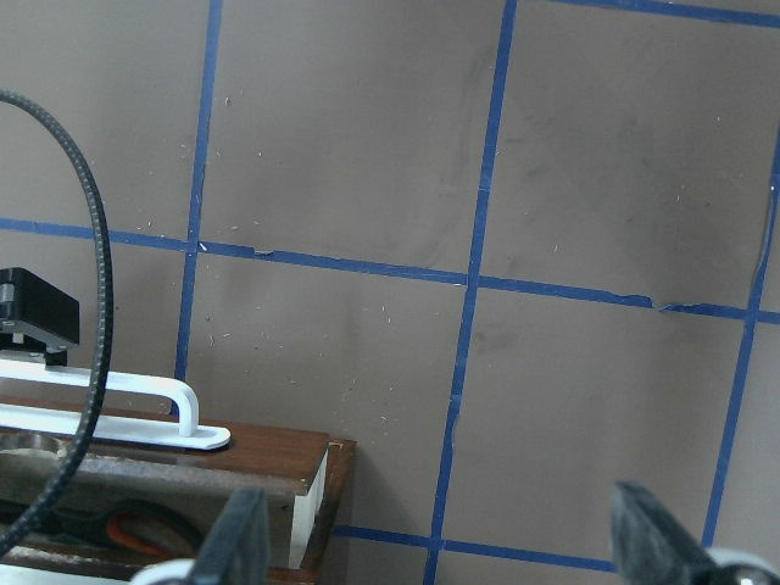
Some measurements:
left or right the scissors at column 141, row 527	Left
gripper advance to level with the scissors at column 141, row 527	19 cm
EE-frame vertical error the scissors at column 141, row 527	Down by 11 cm
